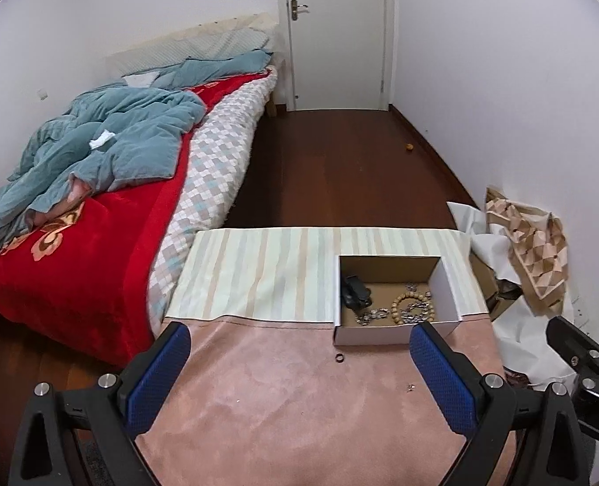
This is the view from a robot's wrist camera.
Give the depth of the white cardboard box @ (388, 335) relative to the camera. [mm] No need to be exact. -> About 343 millimetres.
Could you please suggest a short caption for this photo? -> Robot grippers at a bedroom table
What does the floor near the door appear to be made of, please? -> Dark wood
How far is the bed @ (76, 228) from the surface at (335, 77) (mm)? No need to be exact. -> About 2203 millimetres.
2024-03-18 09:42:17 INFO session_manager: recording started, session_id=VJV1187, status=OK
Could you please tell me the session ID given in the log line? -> The session ID is VJV1187.
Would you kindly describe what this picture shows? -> Two robot grippers reach over a covered table with an open box of jewelry-like items, in a room with an unmade bed, a white door and some crumpled packaging by the wall.
